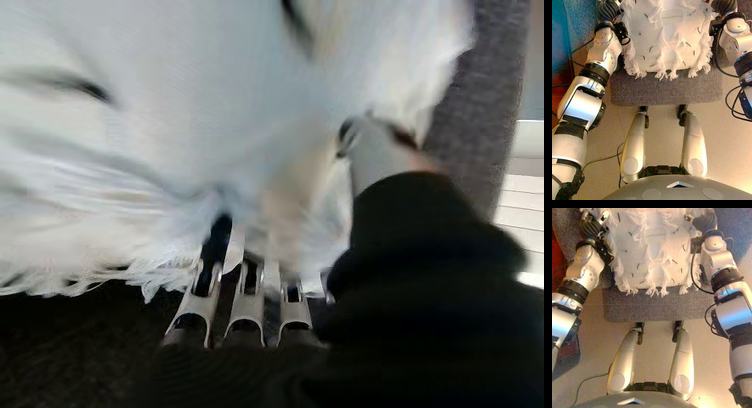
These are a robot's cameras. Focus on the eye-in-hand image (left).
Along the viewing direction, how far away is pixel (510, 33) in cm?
29.7

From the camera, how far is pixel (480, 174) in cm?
33.1

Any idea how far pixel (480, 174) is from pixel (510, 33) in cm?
16.3

